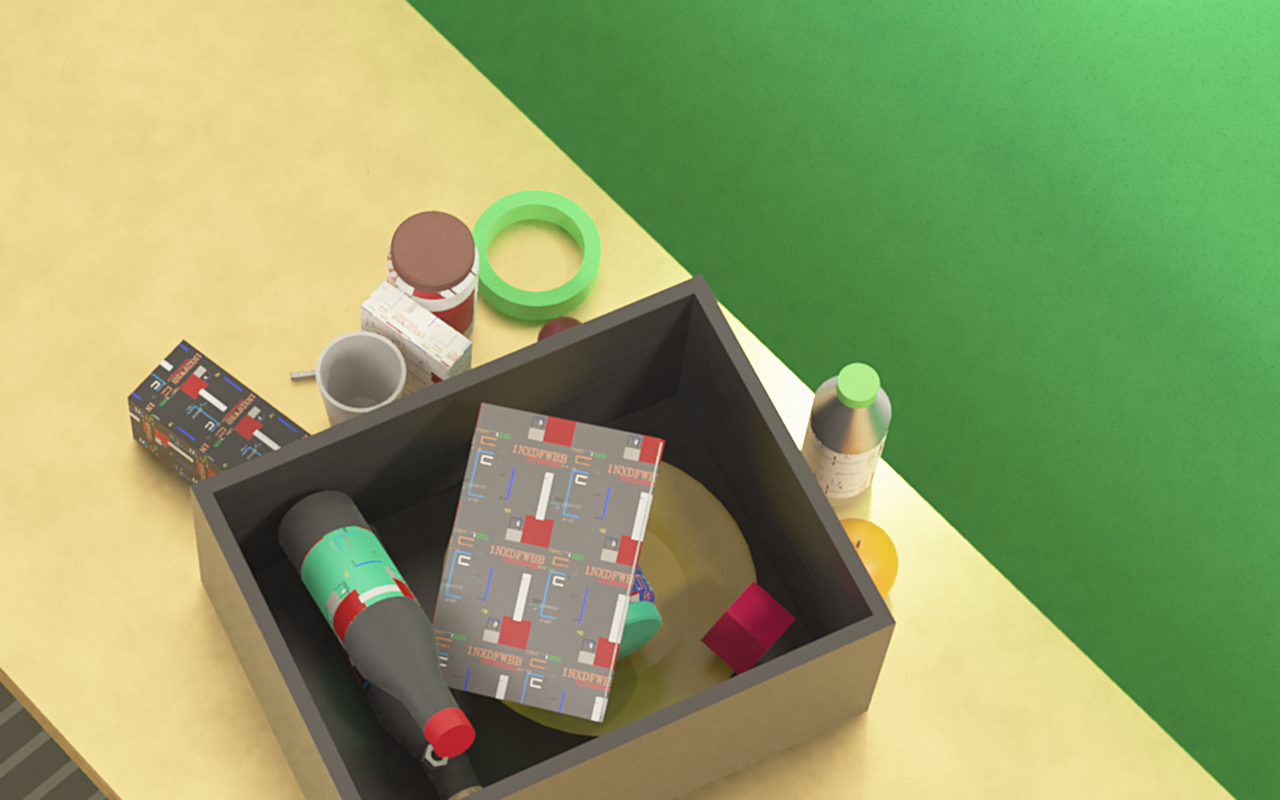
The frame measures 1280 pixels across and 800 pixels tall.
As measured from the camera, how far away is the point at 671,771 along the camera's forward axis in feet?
8.567

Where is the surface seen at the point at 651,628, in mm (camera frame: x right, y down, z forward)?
(8, 164, 2654)

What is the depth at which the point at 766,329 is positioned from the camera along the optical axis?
139.08 inches

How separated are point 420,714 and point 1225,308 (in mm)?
733

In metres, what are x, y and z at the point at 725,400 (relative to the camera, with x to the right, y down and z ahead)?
(0.062, 0.000, 2.695)

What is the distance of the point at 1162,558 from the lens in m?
3.188

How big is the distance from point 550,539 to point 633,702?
0.541ft

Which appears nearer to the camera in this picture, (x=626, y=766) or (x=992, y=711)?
(x=626, y=766)

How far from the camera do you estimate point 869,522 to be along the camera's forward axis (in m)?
2.720

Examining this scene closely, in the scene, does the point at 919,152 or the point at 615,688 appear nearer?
the point at 615,688

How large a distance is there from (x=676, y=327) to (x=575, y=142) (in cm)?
92.8

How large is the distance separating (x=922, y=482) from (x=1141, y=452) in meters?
0.418

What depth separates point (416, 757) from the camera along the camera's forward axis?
263.8cm

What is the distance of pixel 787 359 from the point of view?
3.540 meters

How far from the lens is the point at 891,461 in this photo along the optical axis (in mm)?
3503

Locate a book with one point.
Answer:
(544, 559)

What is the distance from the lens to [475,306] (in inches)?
109.89

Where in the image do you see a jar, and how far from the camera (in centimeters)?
[437, 267], 271.5 centimeters

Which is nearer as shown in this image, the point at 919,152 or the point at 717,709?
the point at 717,709
